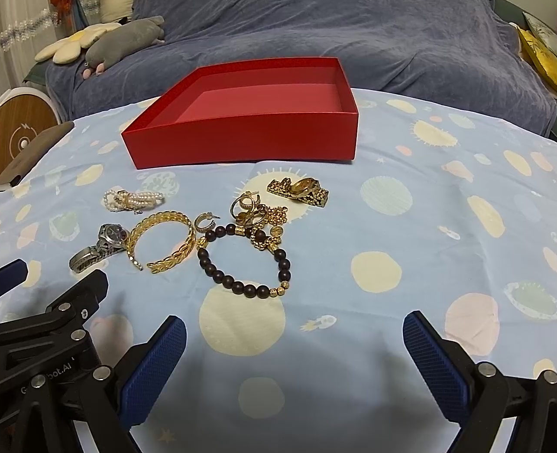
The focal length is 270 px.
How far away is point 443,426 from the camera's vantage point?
91 mm

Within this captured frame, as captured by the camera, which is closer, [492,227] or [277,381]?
[277,381]

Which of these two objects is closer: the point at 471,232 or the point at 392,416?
the point at 392,416

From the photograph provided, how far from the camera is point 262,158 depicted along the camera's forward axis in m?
0.250

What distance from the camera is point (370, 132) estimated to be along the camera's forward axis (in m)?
0.283

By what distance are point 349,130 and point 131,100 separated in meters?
0.978

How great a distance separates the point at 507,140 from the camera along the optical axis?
28.6 centimetres

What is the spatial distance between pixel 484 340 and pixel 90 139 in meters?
0.561

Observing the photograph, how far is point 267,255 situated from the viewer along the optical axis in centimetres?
18.1

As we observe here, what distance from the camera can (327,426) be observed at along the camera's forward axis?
104 mm

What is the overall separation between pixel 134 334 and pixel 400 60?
91.9 cm

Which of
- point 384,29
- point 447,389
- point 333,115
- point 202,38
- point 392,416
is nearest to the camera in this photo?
point 447,389

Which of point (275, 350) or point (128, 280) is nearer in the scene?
point (275, 350)

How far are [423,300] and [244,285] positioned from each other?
11.4 cm

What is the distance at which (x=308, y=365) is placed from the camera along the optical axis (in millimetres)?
129

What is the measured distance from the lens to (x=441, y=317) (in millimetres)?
136

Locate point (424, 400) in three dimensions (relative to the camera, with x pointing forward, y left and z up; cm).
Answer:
(10.4, -7.7, -9.3)

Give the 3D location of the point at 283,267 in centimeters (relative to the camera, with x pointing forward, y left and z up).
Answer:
(17.1, -0.3, -2.6)

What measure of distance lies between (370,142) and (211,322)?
0.775ft

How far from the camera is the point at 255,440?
0.333ft

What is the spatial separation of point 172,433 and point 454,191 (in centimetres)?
28.7

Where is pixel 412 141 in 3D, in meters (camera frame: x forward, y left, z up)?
(0.271, -0.155, 0.100)

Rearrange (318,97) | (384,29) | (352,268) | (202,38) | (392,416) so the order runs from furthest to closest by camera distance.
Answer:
(202,38), (384,29), (318,97), (352,268), (392,416)
